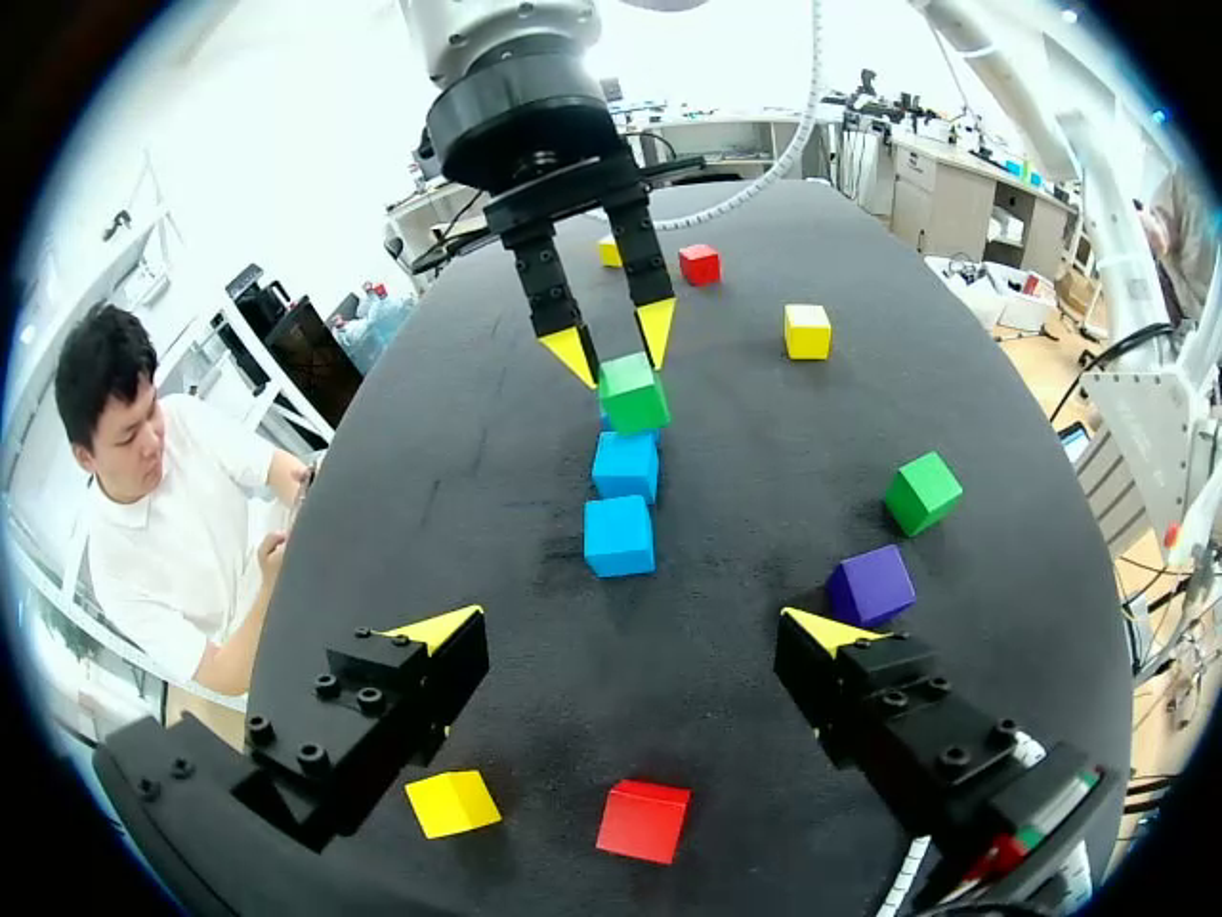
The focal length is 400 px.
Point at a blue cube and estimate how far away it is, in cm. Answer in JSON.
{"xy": [617, 524], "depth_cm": 19.1}
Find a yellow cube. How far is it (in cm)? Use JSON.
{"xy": [808, 329], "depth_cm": 25.2}
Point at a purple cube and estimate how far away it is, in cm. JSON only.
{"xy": [867, 587], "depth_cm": 14.6}
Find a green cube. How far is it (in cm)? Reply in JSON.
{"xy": [923, 491], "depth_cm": 16.3}
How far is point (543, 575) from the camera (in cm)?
21.5
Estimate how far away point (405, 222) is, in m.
2.164
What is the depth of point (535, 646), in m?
0.191
